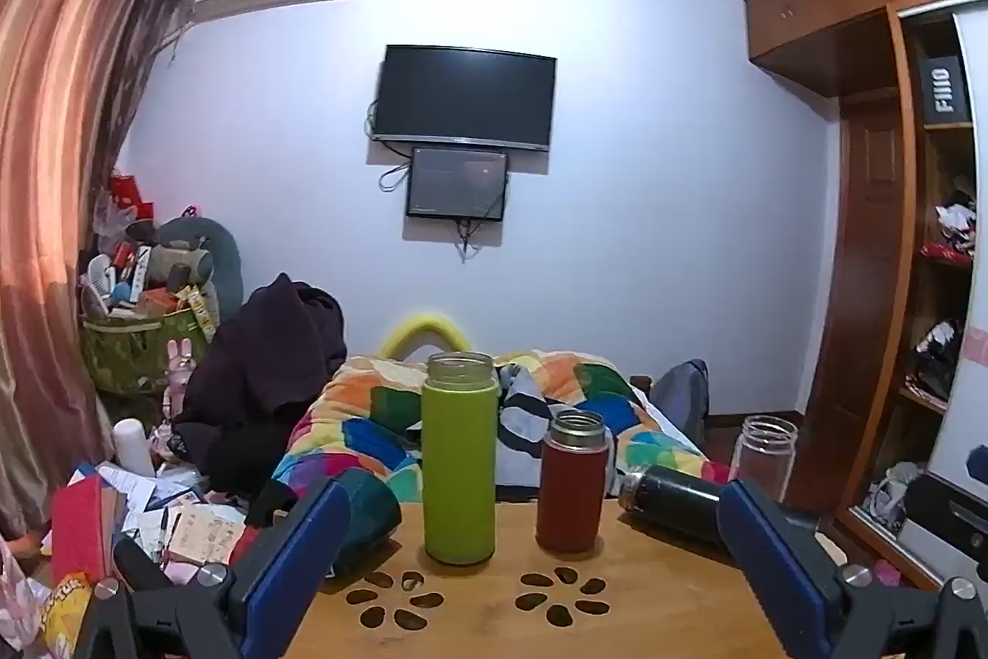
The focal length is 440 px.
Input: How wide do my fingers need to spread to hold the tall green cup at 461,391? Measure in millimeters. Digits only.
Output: 58
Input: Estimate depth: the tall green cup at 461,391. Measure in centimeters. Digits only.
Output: 32.9
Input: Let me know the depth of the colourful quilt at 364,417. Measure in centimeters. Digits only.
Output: 84.2
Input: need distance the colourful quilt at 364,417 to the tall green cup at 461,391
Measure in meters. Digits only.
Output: 0.598
